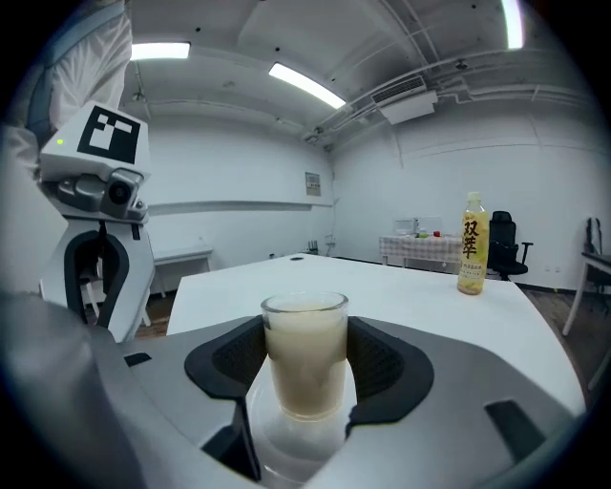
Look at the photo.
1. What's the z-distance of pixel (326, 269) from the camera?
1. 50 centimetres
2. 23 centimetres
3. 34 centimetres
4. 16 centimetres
1.
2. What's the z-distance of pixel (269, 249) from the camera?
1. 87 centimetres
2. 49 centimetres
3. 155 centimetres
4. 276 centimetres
4.
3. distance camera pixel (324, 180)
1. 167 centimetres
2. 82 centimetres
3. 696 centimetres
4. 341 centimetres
4.
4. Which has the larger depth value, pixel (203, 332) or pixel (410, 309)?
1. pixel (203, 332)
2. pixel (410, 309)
2.
